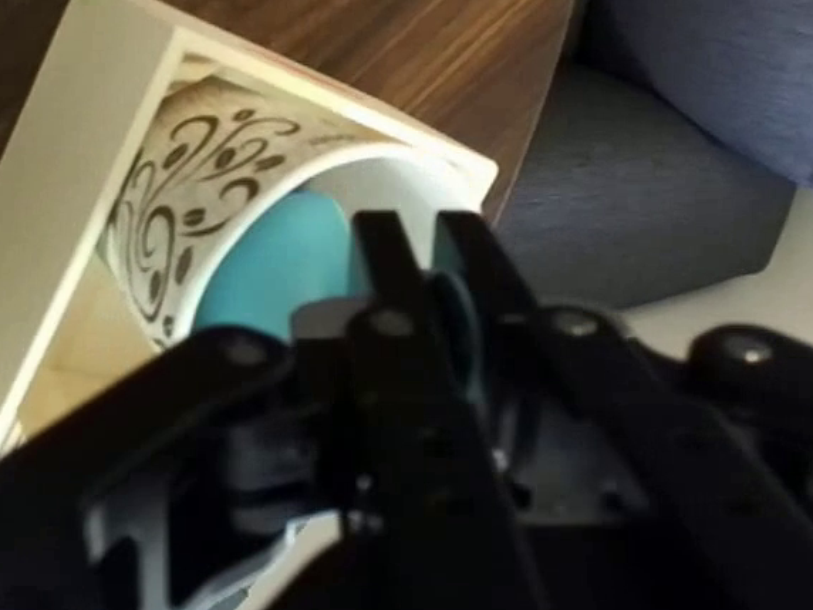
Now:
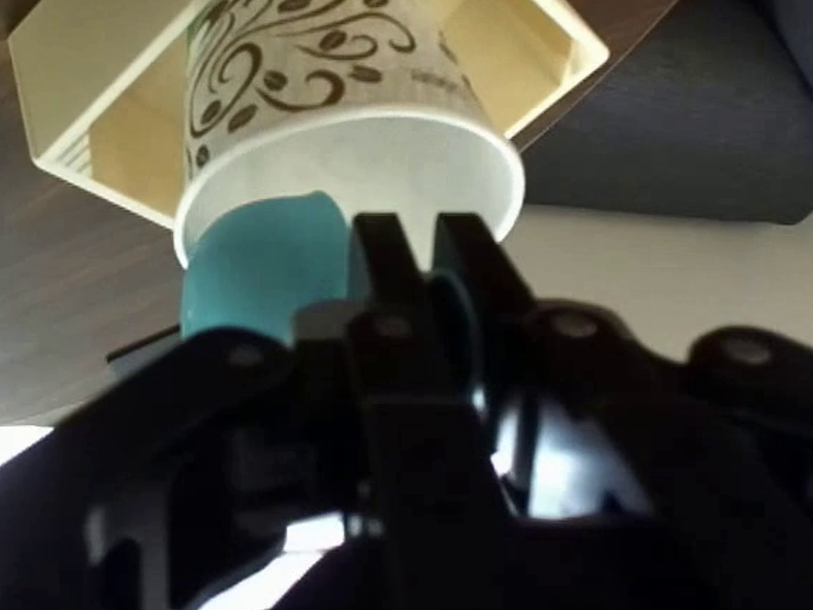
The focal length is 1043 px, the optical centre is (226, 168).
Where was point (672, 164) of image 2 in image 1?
[624, 252]
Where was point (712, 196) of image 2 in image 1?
[675, 269]
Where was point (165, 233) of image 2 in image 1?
hidden
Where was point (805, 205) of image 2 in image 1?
[764, 248]
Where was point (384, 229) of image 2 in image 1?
on the gripper
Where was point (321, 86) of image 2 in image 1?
moved
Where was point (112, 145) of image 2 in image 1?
hidden
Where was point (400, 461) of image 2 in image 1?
on the gripper
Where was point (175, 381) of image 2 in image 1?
on the gripper
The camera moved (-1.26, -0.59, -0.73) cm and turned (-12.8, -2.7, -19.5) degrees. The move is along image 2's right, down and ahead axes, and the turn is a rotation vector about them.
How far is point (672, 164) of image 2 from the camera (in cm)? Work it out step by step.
Same point in image 1: (624, 252)
Lens distortion: small
Corrected for the turn = (624, 252) rotated by (12.8, 2.7, 19.5) degrees = (665, 161)
Parallax in x = 665 - 672 = -7 px, too small to triangulate
Estimated depth ≈ 130.5 cm
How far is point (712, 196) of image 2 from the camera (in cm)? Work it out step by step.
Same point in image 1: (675, 269)
Lens distortion: small
Corrected for the turn = (675, 269) rotated by (12.8, 2.7, 19.5) degrees = (706, 194)
Parallax in x = 706 - 712 = -6 px, too small to triangulate
Estimated depth ≈ 140.2 cm
